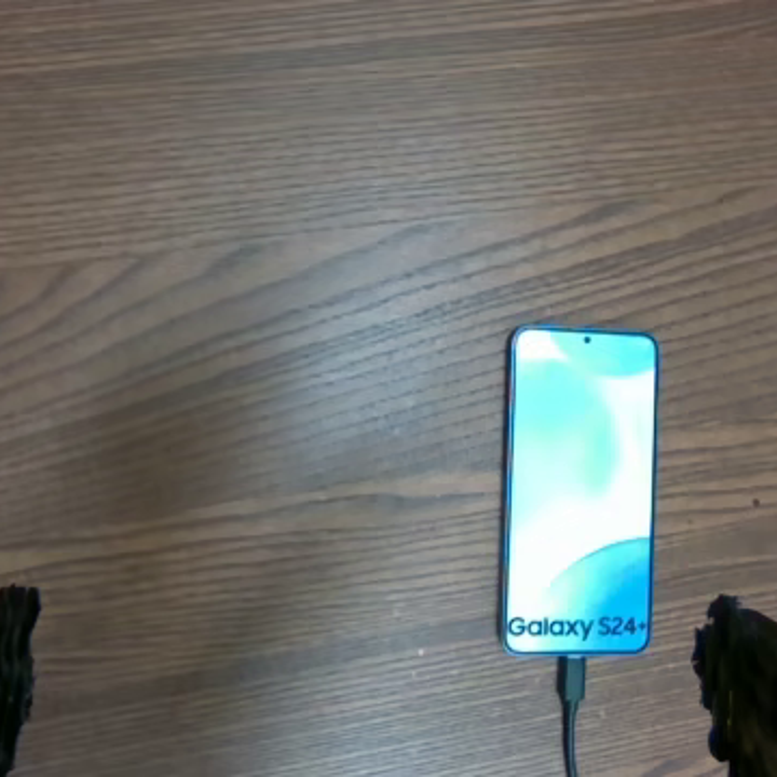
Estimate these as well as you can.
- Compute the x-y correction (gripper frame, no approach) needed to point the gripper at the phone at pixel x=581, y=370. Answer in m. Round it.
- Right by 0.10 meters; down by 0.07 meters.
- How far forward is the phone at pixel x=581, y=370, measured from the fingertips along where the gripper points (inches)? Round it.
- 9 inches.
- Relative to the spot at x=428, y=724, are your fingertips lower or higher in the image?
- Higher.
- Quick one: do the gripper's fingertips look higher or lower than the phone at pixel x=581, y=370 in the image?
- Lower.
